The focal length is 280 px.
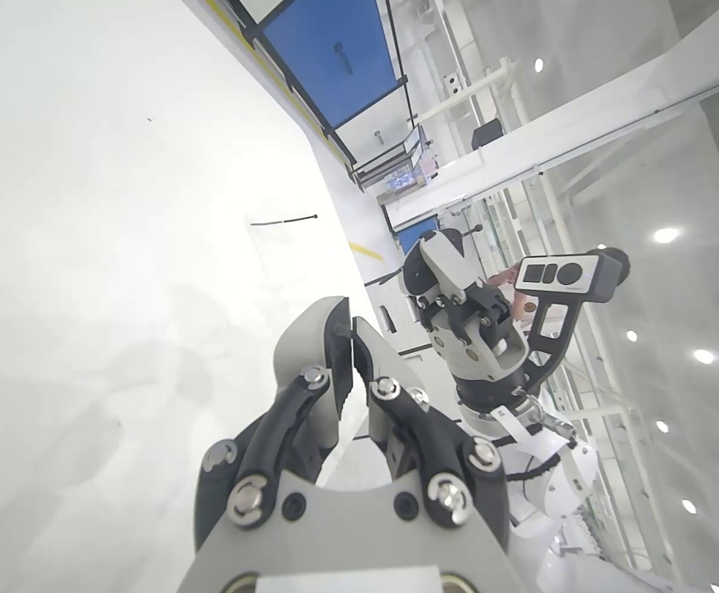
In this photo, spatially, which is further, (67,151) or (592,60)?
(592,60)

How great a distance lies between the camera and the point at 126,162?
0.625 ft

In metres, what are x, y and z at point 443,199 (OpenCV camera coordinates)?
(1.068, -1.229, 3.544)

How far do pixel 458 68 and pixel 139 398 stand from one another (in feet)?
16.325

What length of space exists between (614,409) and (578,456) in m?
4.954

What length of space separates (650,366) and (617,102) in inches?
116.36

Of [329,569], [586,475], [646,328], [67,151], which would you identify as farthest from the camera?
[646,328]

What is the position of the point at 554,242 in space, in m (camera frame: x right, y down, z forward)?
(2.770, -0.766, 3.949)

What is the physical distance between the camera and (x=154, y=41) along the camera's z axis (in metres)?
0.259

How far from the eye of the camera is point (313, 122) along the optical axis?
2853 millimetres

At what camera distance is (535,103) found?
11.758 feet

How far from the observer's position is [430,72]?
383.5 centimetres

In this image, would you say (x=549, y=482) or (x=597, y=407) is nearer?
(x=549, y=482)

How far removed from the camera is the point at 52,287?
0.413 ft

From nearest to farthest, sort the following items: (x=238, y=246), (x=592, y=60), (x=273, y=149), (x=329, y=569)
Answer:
(x=329, y=569)
(x=238, y=246)
(x=273, y=149)
(x=592, y=60)

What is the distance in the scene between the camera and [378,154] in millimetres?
3845

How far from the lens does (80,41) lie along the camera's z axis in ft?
0.605

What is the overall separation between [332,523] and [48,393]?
5.77 inches

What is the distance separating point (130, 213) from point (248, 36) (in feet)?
8.125

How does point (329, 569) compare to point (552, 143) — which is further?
point (552, 143)

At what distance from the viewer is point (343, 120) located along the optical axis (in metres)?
2.945

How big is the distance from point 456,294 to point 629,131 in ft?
11.376

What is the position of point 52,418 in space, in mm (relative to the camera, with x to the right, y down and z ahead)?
(-138, 54, 107)
